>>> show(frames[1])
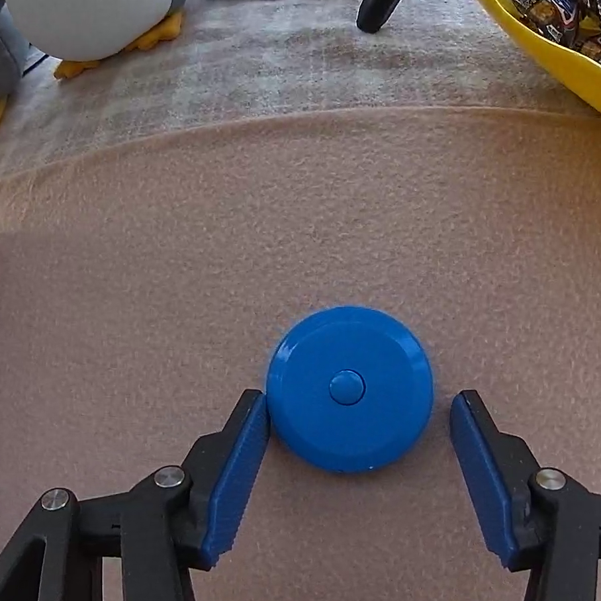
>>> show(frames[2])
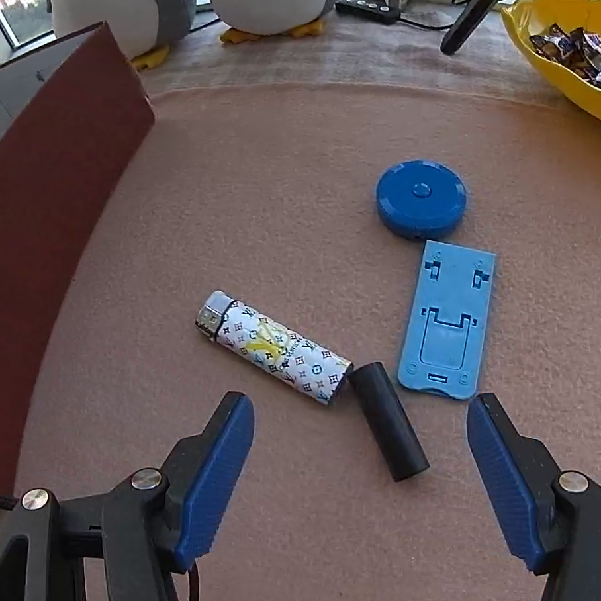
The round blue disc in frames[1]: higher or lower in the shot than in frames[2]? lower
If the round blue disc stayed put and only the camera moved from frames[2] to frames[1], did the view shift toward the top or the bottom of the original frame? the top
